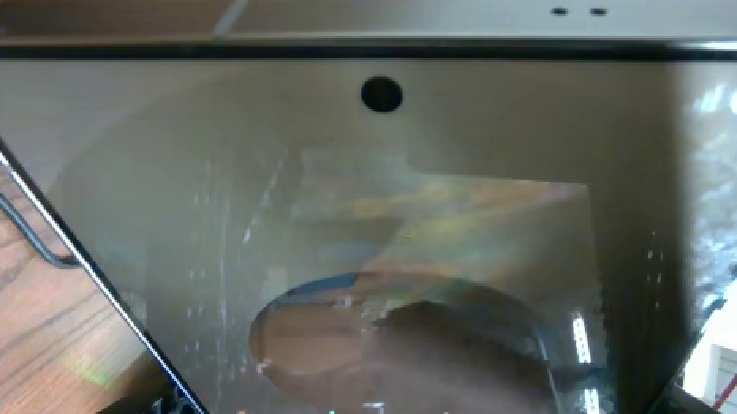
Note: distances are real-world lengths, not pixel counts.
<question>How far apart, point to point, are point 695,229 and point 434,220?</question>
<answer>33 mm</answer>
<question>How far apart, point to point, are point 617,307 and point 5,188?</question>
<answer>278 mm</answer>
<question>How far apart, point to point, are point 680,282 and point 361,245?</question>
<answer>44 mm</answer>
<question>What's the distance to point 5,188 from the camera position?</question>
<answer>257 mm</answer>
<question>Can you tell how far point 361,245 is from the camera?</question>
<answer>71 mm</answer>
